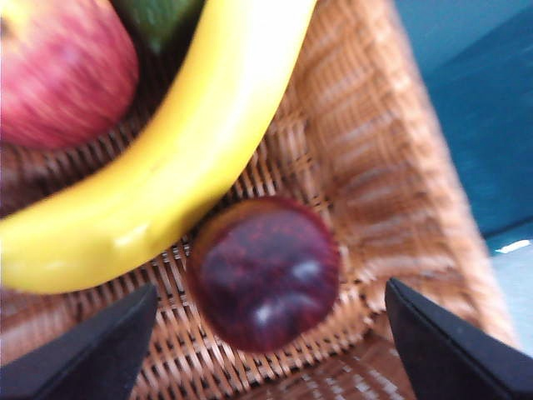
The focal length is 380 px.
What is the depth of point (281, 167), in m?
0.196
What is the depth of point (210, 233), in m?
0.141
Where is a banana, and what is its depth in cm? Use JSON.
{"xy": [179, 159], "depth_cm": 14.5}
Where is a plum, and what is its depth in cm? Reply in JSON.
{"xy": [266, 273], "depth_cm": 12.6}
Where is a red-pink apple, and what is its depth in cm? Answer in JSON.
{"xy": [62, 75], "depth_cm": 12.5}
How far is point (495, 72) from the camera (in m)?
0.219
